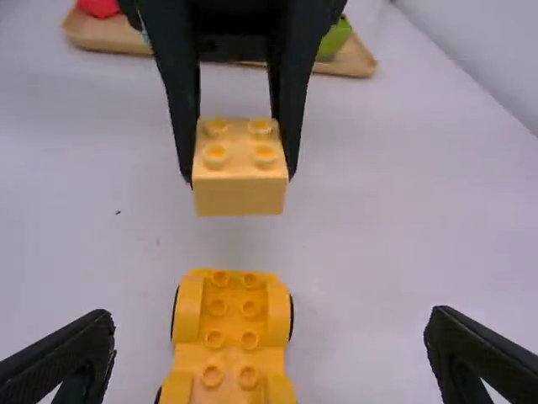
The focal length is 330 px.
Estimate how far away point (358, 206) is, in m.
0.265
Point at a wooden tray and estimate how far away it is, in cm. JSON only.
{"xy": [111, 35], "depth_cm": 37.9}
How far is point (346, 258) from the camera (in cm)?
22.8
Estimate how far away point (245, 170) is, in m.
0.109
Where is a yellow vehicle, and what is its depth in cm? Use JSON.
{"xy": [232, 317], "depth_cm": 16.3}
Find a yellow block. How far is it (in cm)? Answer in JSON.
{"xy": [239, 168], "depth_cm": 11.0}
